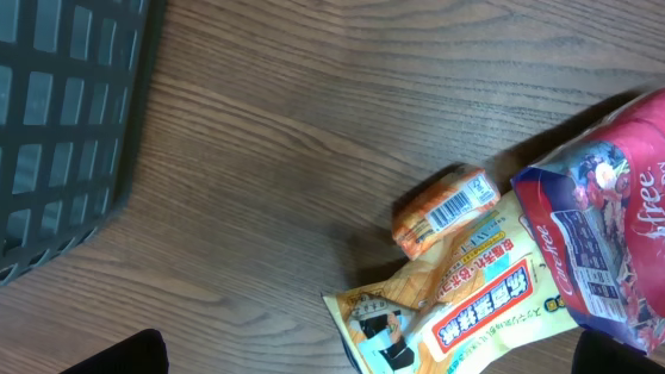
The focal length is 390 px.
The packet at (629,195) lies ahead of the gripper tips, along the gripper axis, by 129 mm.
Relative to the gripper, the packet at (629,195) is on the right.
